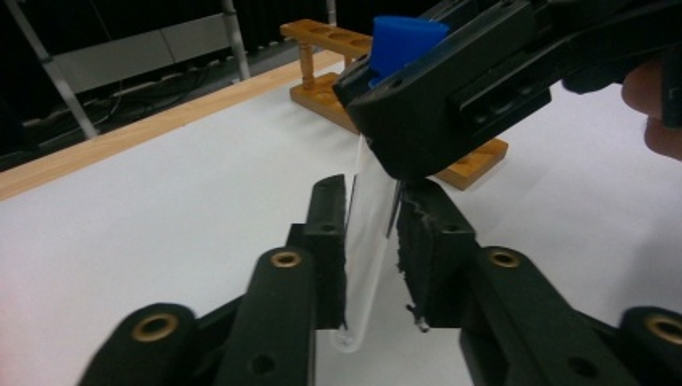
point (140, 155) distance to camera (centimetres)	34.8
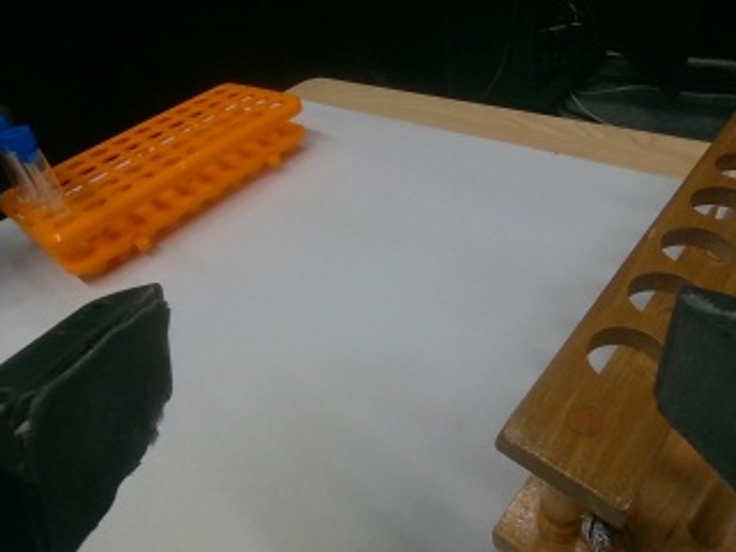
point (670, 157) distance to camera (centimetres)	40.2
